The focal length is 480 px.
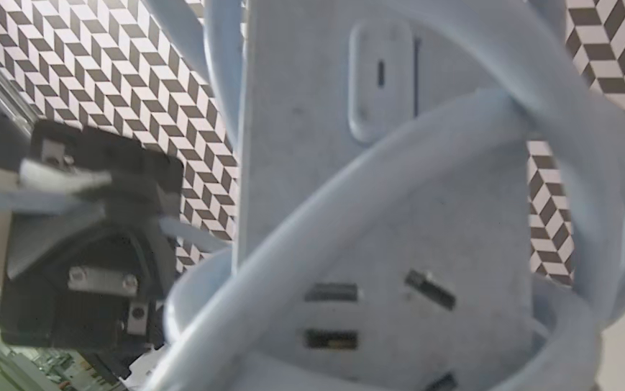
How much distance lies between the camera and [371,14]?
7.5cm

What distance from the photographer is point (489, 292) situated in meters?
0.067

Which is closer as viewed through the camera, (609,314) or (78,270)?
(609,314)

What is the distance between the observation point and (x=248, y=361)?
0.067 metres

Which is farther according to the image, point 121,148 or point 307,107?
point 121,148

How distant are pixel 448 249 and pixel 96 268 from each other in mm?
188

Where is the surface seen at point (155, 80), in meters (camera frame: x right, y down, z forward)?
(-0.221, -0.146, 0.737)

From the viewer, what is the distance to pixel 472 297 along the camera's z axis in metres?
0.067

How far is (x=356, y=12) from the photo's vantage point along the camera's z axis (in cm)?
7.5

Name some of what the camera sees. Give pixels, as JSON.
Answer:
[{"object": "power strip", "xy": [375, 207]}]

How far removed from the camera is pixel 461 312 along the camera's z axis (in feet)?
0.220

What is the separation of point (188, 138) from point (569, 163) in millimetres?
724

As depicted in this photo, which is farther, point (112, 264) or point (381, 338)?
point (112, 264)

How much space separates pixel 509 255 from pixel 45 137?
0.207 meters

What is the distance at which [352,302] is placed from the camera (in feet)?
0.228

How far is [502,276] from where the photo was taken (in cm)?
6.7

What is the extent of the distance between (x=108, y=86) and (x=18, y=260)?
61.6 cm

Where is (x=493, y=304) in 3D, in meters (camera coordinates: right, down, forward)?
(0.026, 0.015, 0.067)
